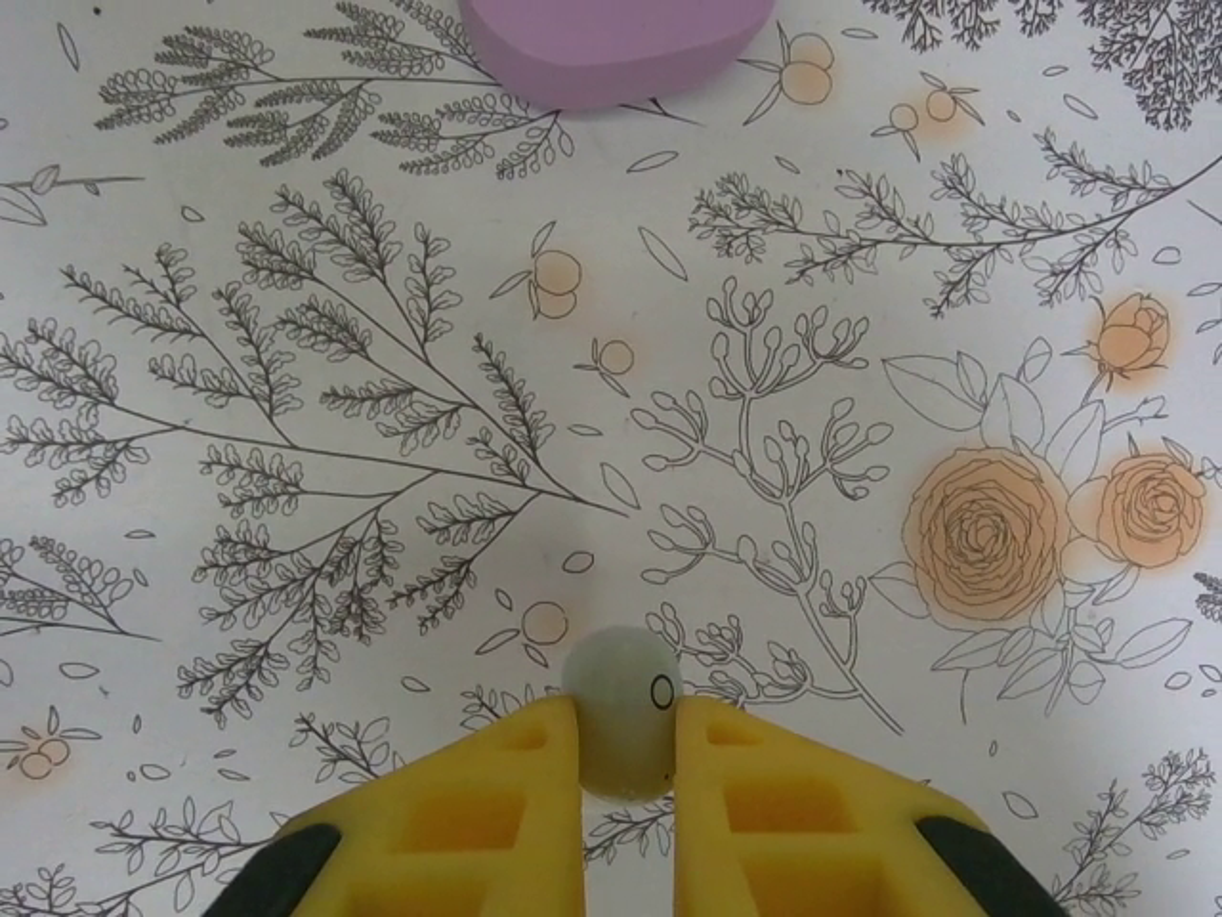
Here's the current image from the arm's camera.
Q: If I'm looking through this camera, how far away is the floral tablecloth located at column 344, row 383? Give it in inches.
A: 6 inches
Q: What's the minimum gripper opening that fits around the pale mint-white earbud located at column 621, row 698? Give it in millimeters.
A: 11 millimeters
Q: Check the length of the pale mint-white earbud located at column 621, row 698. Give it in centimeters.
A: 2 centimeters
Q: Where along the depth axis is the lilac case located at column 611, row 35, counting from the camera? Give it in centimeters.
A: 13 centimeters
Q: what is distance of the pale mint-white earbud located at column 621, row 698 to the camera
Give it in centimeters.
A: 9 centimeters
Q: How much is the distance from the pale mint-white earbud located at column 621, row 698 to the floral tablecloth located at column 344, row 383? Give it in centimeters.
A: 9 centimeters
